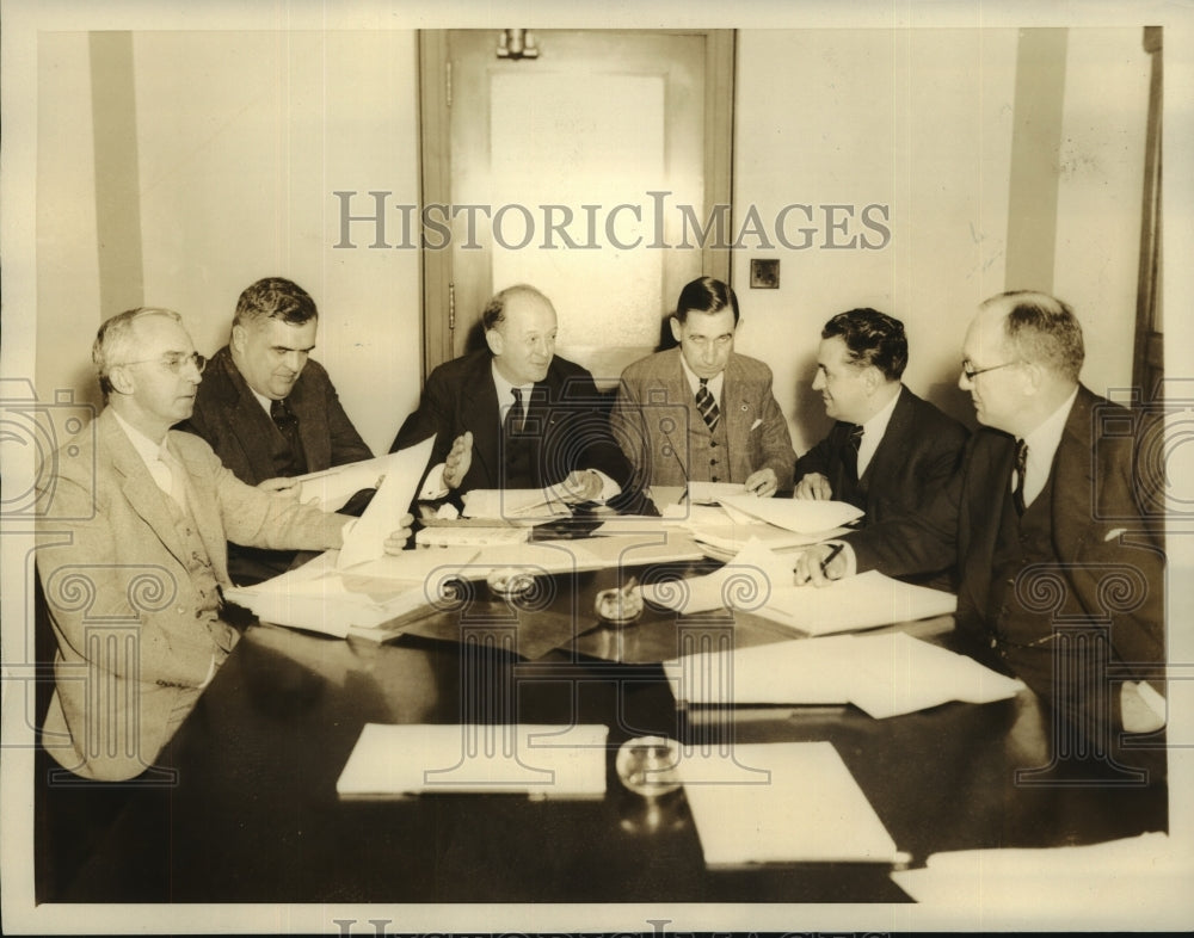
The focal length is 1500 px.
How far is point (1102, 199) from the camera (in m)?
2.619
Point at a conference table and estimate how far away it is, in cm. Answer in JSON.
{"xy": [552, 847], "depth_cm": 195.6}
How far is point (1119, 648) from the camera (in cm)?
256.2
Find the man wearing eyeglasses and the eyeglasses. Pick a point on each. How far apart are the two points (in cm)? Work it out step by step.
Man wearing eyeglasses: pixel (148, 555), depth ≈ 251.3 cm
Eyeglasses: pixel (174, 362), depth ≈ 254.9 cm
Gap across the image ≈ 32.9 cm
Depth gap = 254.9 - 251.3 = 3.6 cm
Total distance = √(gap across the image² + depth gap²) = √(32.9² + 3.6²) = 33.1 cm
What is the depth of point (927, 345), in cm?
265.5
